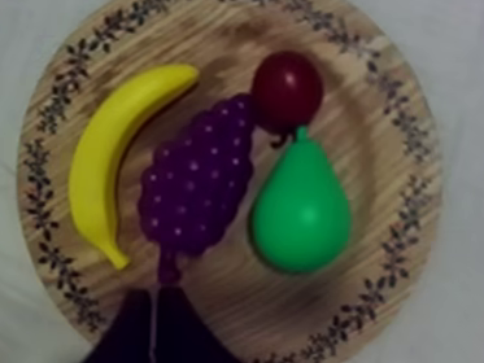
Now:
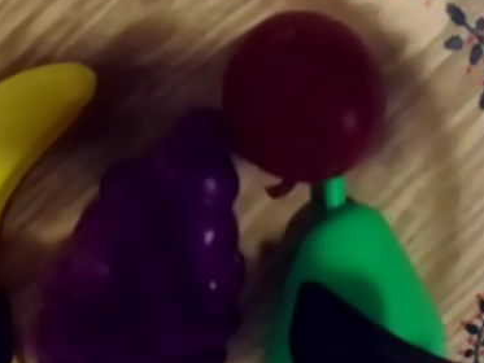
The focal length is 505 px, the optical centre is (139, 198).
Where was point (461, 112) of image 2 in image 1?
[373, 114]
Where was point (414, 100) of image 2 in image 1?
[348, 108]
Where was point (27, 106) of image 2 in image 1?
[166, 76]
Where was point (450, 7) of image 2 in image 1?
[369, 63]
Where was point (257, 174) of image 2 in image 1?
[266, 136]
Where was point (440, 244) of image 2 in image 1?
[364, 188]
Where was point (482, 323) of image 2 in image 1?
[394, 245]
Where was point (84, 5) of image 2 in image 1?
[198, 45]
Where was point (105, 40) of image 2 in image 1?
[205, 63]
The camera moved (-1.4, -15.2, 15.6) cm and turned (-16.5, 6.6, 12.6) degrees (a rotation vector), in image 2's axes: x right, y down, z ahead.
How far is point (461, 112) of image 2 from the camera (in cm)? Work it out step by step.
In image 1: (373, 114)
Lens distortion: too large to triangulate
Depth by eye ≈ 15.4 cm
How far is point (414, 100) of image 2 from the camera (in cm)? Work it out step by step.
In image 1: (348, 108)
Lens distortion: too large to triangulate
Depth by eye ≈ 15.8 cm
